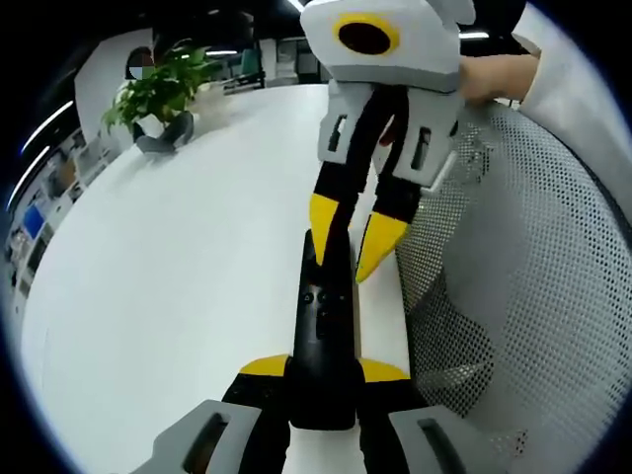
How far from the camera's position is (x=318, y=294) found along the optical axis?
0.504 ft

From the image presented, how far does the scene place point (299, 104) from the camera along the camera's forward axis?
1.889 feet

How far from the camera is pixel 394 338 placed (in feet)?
0.469

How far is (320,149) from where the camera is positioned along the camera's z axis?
13.2 cm

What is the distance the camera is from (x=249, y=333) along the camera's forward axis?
14.4 cm

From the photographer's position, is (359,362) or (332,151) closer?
(359,362)

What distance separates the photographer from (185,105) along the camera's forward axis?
341mm

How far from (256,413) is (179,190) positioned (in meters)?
0.335

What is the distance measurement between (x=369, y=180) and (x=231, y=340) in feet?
0.760

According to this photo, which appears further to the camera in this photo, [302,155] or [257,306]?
[302,155]

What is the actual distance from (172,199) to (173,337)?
0.218m

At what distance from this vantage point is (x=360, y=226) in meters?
0.202

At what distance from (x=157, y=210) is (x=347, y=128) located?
0.293 m

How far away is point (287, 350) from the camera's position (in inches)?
5.40

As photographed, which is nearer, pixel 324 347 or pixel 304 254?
pixel 324 347

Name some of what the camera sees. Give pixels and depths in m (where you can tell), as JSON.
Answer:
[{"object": "white table", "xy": [178, 257], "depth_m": 0.184}, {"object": "potted plant", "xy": [159, 94]}, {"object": "long black remote", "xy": [321, 316], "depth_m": 0.142}]

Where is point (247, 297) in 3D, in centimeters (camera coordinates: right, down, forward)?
(-6.5, 3.6, 16.2)

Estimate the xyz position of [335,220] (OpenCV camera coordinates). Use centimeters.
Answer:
(0.6, -2.3, 14.1)
